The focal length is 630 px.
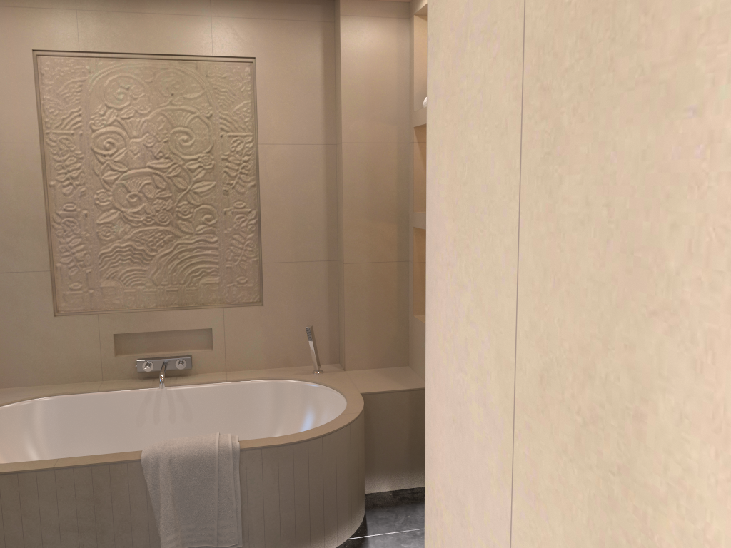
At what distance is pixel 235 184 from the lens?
3400mm

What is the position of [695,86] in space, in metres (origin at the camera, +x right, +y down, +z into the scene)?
(0.14, -0.08, 0.27)

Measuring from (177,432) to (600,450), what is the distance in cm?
317

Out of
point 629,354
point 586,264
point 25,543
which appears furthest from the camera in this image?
point 25,543

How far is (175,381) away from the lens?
335cm

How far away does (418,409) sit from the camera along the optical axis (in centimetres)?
322

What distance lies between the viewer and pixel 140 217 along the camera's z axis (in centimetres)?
332

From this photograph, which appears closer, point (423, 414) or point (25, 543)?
point (25, 543)

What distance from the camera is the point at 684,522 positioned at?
29cm

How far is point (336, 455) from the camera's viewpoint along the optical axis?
2695 millimetres

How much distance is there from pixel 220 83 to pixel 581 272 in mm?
3232

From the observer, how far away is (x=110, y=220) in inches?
129

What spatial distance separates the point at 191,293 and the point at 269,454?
123 centimetres

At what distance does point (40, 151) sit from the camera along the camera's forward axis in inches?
124

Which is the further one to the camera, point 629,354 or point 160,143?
point 160,143

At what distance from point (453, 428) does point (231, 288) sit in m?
3.00

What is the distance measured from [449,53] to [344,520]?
2.57 metres

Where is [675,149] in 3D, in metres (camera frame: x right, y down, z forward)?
(0.14, -0.06, 0.29)

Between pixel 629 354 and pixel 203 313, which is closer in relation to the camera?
pixel 629 354

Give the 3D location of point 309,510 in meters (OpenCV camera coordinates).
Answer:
(-0.23, 0.98, 2.63)

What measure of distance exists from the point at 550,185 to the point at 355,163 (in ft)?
9.87

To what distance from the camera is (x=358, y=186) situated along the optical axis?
338 cm

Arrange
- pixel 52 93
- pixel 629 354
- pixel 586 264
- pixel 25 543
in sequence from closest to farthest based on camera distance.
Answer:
pixel 629 354
pixel 586 264
pixel 25 543
pixel 52 93
